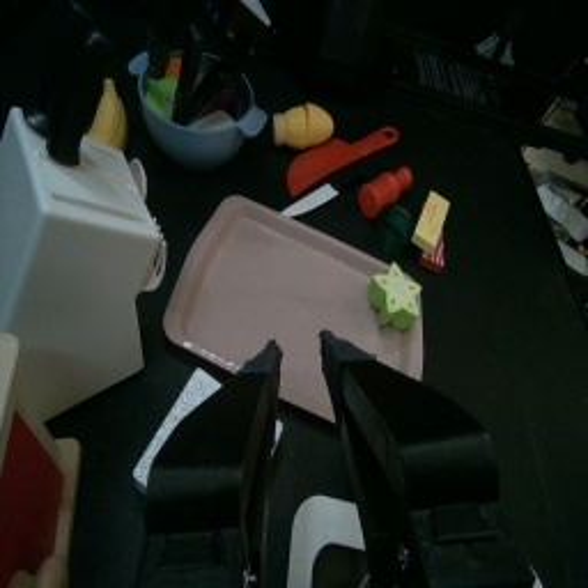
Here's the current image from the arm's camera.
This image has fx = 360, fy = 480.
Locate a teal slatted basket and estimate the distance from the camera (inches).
I can't tell, because I don't see any teal slatted basket.
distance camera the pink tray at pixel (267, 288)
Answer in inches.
The photo places the pink tray at pixel (267, 288) at a depth of 14.5 in.
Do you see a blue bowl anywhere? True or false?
True.
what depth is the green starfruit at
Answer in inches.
The distance between the lens and the green starfruit is 14.3 in.
